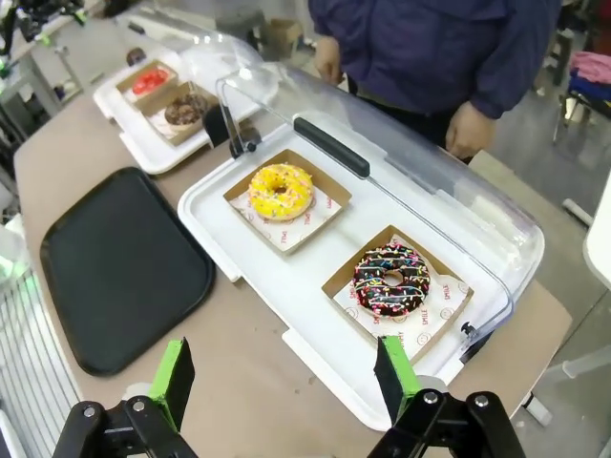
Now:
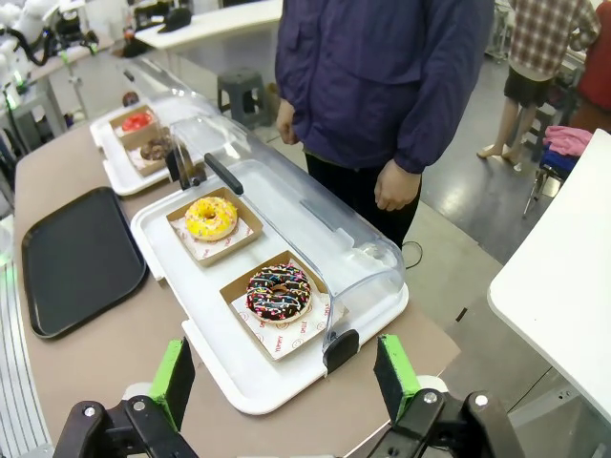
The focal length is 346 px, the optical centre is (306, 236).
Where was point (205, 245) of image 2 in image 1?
[280, 226]
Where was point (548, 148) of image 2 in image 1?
[576, 74]
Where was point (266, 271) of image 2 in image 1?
[374, 256]
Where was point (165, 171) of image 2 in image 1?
[204, 136]
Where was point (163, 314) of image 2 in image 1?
[249, 323]
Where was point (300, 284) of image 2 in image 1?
[419, 269]
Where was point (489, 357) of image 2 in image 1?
hidden
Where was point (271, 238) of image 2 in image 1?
[360, 208]
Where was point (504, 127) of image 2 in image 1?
hidden
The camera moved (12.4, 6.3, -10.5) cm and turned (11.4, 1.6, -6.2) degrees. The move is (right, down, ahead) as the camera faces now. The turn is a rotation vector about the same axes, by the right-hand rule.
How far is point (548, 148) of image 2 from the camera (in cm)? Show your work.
Match in image 1: (576, 74)
Lens distortion: too large to triangulate
Depth by eye ≈ 161.4 cm
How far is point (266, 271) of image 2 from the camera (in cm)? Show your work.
Match in image 1: (374, 256)
Lens distortion: small
Without the rotation = (374, 256) rotated by (-11.4, -1.6, 6.2) degrees = (360, 333)
Disparity in x = 360 - 266 = 94 px
Pixels from centre = 360 - 306 = 54 px
Depth = (focal length · move right - pixels from centre · move ahead) / disparity = (346 · 12.4 - 54 · (-10.5)) / 94 = (4290.4 - (-567)) / 94 = 4857.4 / 94 = 51.7 cm
